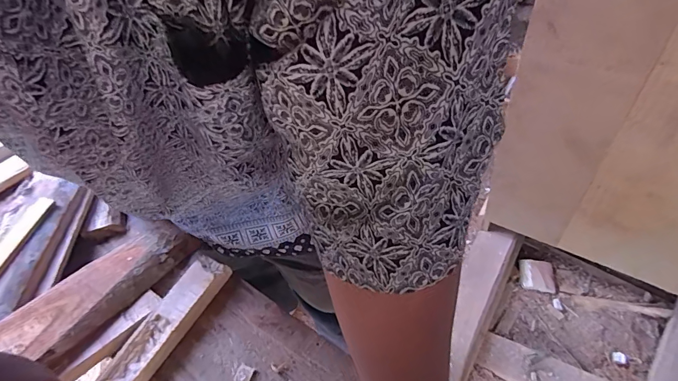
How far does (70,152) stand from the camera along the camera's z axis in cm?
24.3

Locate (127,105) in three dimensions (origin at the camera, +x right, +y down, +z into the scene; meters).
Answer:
(-0.109, -0.044, 0.208)

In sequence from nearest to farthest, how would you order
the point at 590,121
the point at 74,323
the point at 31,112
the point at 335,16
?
the point at 335,16
the point at 31,112
the point at 74,323
the point at 590,121

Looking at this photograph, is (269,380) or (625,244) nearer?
(269,380)

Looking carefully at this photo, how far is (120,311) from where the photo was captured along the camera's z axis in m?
0.452

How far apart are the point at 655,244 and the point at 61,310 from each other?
1124 millimetres

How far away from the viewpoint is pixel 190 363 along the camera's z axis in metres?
0.442

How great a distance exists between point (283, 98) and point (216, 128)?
45mm

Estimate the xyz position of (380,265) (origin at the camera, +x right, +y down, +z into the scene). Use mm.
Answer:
(21, 38, 204)

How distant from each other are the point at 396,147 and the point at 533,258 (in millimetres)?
1251

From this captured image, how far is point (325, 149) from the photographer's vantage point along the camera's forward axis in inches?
6.65

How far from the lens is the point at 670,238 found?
0.887 meters

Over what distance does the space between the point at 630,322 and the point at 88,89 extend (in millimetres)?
1392

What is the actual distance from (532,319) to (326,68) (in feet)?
4.024

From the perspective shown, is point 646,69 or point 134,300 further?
point 646,69

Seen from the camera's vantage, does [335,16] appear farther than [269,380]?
No

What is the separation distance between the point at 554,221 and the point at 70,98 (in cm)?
113.4

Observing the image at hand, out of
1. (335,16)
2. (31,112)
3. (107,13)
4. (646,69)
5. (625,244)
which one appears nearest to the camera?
(335,16)

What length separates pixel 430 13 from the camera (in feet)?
0.471

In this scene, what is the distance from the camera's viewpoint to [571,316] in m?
1.151

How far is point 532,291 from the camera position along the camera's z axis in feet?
3.889

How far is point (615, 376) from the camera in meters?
1.064

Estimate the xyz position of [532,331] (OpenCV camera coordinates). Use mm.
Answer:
(547, 399, 1138)
